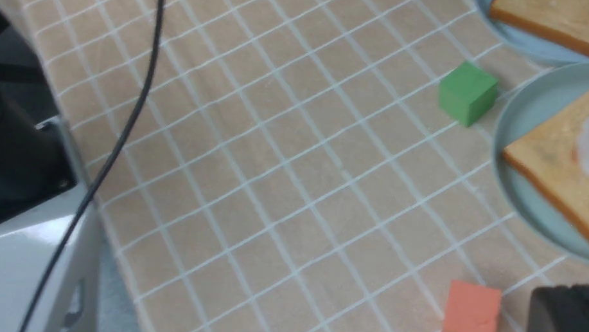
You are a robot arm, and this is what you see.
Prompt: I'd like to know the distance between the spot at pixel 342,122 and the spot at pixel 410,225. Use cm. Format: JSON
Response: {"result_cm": 11.8}

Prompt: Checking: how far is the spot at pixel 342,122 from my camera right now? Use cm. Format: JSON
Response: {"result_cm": 52.4}

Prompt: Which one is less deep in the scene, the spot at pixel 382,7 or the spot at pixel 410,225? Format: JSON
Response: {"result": "spot at pixel 410,225"}

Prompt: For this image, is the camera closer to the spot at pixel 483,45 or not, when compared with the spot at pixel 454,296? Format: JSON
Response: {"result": false}

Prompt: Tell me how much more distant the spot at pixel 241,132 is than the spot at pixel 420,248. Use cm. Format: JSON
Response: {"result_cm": 9.1}

